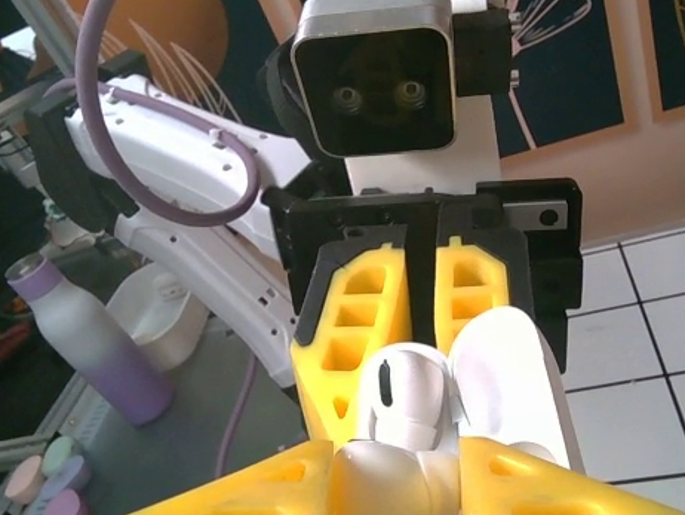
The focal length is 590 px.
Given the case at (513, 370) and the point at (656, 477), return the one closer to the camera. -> The case at (513, 370)
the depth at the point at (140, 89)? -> ~401 mm
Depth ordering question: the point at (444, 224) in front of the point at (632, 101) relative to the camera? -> Yes
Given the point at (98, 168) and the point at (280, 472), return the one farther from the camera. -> The point at (98, 168)
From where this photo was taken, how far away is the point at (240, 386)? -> ~753 mm
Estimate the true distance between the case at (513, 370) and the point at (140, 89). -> ~362 mm
